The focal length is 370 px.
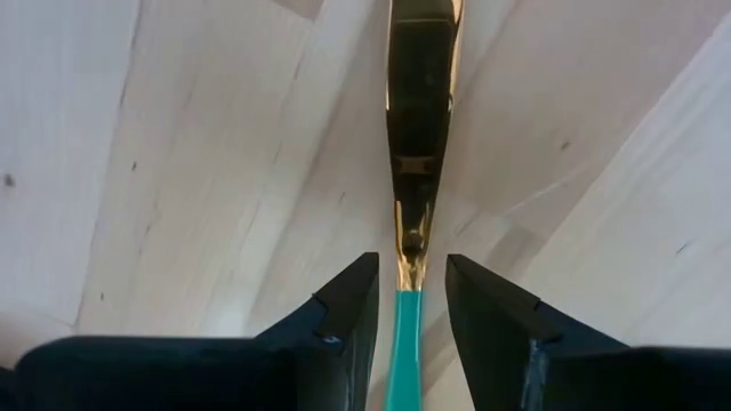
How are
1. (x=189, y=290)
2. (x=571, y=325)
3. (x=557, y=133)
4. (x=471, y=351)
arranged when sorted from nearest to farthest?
(x=571, y=325) → (x=471, y=351) → (x=557, y=133) → (x=189, y=290)

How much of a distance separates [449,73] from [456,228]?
1.90 inches

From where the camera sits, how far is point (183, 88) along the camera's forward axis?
111 millimetres

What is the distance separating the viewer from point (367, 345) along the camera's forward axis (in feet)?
0.278

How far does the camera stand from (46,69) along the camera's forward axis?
112mm

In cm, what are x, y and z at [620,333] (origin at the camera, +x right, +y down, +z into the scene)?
(8.9, 4.4, 12.9)

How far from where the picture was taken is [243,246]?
129 mm

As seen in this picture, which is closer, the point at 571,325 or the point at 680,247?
the point at 571,325

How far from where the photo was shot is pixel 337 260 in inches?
5.04

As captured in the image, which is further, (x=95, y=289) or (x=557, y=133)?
(x=95, y=289)

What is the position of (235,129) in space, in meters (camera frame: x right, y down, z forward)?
(-0.041, -0.025, 0.114)

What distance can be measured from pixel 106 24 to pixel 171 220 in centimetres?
6.2

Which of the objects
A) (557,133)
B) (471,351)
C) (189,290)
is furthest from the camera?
(189,290)

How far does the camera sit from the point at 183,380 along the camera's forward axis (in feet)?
0.116

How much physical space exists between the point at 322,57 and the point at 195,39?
0.037 m

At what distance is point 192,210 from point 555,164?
0.386 ft

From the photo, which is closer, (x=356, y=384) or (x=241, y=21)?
(x=356, y=384)

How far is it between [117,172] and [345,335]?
0.347 feet

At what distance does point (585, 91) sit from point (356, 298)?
0.085 meters

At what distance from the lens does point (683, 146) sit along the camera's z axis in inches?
4.14

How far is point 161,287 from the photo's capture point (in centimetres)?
13.8

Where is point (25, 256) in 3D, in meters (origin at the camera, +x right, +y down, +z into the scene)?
(-0.130, 0.018, 0.138)

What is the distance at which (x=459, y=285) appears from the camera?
3.55 inches
